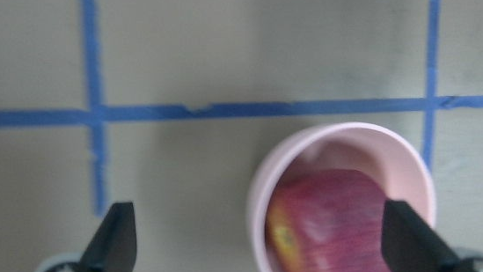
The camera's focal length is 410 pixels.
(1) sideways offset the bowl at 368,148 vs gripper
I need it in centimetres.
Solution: right 8.2
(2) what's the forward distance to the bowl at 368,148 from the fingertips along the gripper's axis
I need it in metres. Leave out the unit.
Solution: 0.125
